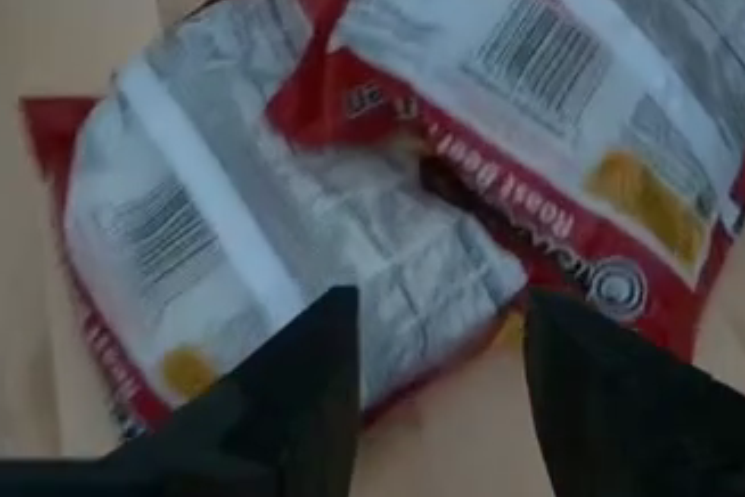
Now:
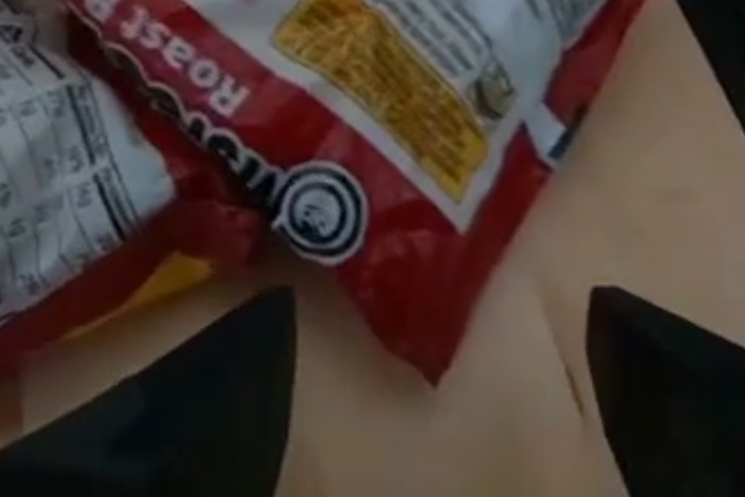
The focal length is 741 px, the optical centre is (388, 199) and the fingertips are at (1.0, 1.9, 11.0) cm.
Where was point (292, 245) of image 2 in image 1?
[600, 309]
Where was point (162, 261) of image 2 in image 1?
[506, 319]
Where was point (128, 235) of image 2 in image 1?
[500, 309]
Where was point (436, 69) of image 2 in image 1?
[675, 193]
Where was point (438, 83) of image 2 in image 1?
[677, 201]
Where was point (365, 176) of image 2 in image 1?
[643, 265]
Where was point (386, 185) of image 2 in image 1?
[654, 269]
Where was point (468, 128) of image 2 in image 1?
[695, 227]
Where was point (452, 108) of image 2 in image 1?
[686, 215]
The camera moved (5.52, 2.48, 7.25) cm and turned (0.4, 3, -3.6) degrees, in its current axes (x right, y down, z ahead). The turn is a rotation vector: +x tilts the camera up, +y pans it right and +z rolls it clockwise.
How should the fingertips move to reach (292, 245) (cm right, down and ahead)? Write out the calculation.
In image 1: (600, 309)
Lens distortion: small
With the camera's turn undone = (600, 309) rotated by (-0.4, -3, 3.6) degrees = (551, 325)
Shift in x = 551 − 292 = 259 px
Pixels from centre = 551 − 388 = 163 px
Depth = (focal length × move right − pixels from centre × move ahead) / shift = (741 × 5.52 − 163 × 7.25) / 259 = (4090.32 − 1181.75) / 259 = 2908.57 / 259 = 11.2 cm
Right of the camera = (x − centre x) × depth / focal length = (292 − 388) × 11.2 / 741 = -1.5 cm
Down from the camera = (y − centre y) × depth / focal length = (245 − 199) × 11.2 / 741 = 0.7 cm
From the fingertips = (right, down, depth) − fingertips = (-1.5, 0.7, 11.2) − (1.0, 1.9, 11.0) = (-2.5, -1.2, 0.2) cm
If I closed now, would that point be between the fingertips? maybe
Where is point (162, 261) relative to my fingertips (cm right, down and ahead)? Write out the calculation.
In image 1: (506, 319)
Lens distortion: small
With the camera's turn undone = (506, 319) rotated by (-0.4, -3, 3.6) degrees = (459, 329)
Shift in x = 459 − 162 = 297 px
Pixels from centre = 459 − 388 = 71 px
Depth = (focal length × move right − pixels from centre × move ahead) / shift = (741 × 5.52 − 71 × 7.25) / 297 = (4090.32 − 514.75) / 297 = 3575.57 / 297 = 12.0 cm
Right of the camera = (x − centre x) × depth / focal length = (162 − 388) × 12.0 / 741 = -3.7 cm
Down from the camera = (y − centre y) × depth / focal length = (261 − 199) × 12.0 / 741 = 1.0 cm
From the fingertips = (right, down, depth) − fingertips = (-3.7, 1.0, 12.0) − (1.0, 1.9, 11.0) = (-4.7, -0.9, 1.0) cm
If I closed now, would that point be between the fingertips? maybe
